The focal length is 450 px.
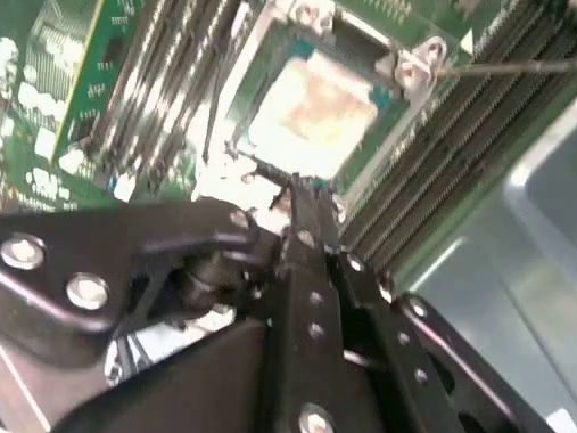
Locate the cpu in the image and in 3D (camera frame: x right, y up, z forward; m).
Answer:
(314, 108), at (0.010, 0.043, 0.184)

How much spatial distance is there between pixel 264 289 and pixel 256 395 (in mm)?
37

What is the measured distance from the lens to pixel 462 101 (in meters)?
0.19

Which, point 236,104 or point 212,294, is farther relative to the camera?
point 236,104

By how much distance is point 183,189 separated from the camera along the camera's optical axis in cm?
21.1

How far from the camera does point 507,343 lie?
0.17 meters

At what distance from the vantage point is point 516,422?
0.300ft

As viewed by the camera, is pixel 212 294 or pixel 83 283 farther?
pixel 212 294

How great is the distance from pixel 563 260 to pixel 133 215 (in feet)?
0.50

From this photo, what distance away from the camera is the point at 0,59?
0.587 ft

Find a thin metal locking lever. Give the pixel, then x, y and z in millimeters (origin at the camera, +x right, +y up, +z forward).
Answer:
(517,65), at (91, 60, 183)

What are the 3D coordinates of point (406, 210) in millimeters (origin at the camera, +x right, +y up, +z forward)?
(56, 3, 217)

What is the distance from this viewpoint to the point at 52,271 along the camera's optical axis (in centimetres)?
6.7

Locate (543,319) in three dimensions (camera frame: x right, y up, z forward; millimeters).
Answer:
(90, -37, 161)

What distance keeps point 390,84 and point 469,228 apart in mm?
81

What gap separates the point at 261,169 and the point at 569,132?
131 millimetres

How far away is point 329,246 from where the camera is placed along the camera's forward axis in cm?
13.4

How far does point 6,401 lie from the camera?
0.202ft

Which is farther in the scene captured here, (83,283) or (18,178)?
(18,178)
